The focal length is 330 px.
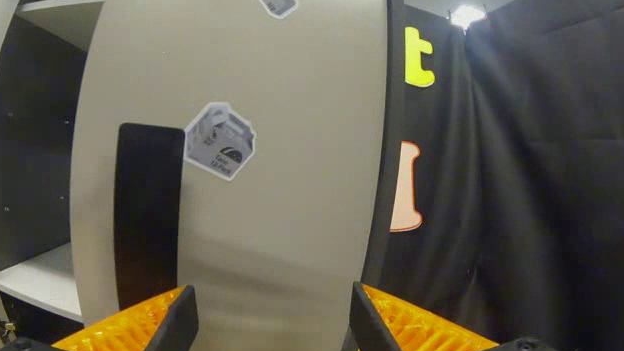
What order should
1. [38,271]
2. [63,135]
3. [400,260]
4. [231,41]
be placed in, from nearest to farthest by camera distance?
[231,41] < [38,271] < [63,135] < [400,260]

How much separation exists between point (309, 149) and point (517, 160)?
0.900 meters

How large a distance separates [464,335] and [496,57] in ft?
4.045

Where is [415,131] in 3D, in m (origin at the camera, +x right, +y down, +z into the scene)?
(0.356, -0.164, 1.040)

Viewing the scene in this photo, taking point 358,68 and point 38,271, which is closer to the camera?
point 358,68

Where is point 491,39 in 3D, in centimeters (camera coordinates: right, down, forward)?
(72.7, -58.1, 100.5)

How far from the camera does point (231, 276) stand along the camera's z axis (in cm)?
26.1

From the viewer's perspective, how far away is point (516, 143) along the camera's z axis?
87.7cm

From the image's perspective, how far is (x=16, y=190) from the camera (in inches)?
12.51

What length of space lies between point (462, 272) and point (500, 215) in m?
0.256

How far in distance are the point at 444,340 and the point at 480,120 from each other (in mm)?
1172

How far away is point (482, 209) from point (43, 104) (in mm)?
1234

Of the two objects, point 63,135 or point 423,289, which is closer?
point 63,135

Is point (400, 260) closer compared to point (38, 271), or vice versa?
point (38, 271)

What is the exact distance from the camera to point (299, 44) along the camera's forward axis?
255 mm

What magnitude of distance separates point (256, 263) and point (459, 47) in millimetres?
1350

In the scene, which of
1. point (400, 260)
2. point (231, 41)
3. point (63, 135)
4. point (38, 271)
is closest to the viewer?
point (231, 41)

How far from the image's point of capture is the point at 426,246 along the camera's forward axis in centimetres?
99.2

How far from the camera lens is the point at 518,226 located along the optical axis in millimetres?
831

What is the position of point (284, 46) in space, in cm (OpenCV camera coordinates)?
(-2.1, -12.5, 25.1)

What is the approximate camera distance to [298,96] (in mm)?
259

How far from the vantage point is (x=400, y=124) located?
295mm

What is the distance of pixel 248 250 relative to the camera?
0.859 feet
